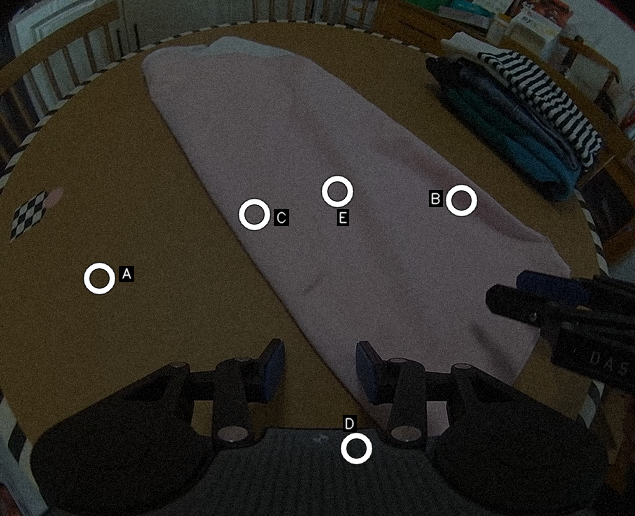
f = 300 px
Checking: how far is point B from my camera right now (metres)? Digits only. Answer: 0.268
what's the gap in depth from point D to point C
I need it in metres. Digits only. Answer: 0.173
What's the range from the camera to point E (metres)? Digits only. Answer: 0.247
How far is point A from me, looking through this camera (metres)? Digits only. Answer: 0.186
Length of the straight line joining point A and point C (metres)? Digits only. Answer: 0.137
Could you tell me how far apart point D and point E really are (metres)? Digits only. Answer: 0.221
